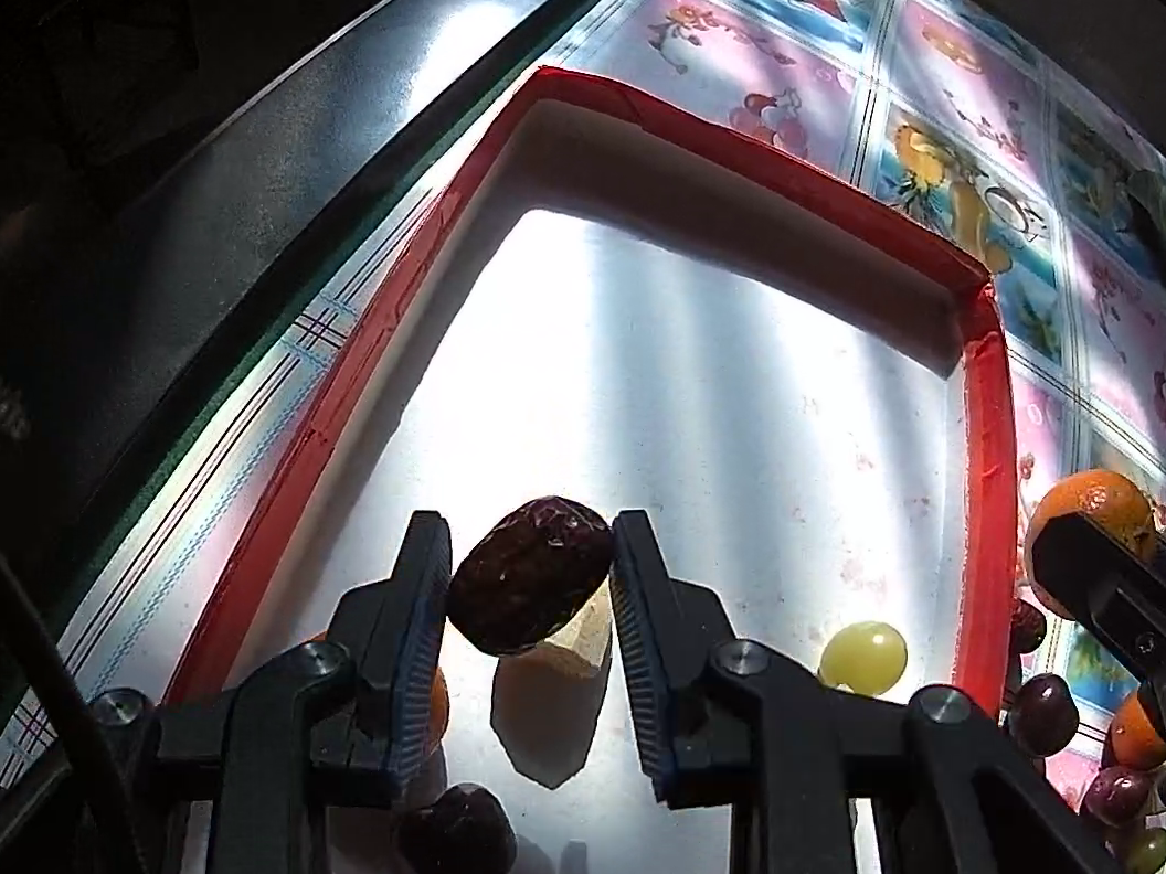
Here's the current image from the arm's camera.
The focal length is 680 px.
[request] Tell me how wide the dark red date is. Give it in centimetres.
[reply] approx. 2.1 centimetres
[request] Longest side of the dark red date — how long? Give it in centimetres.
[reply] approx. 3.2 centimetres
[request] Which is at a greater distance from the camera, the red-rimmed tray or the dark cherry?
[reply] the red-rimmed tray
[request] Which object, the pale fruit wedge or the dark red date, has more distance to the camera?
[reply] the pale fruit wedge
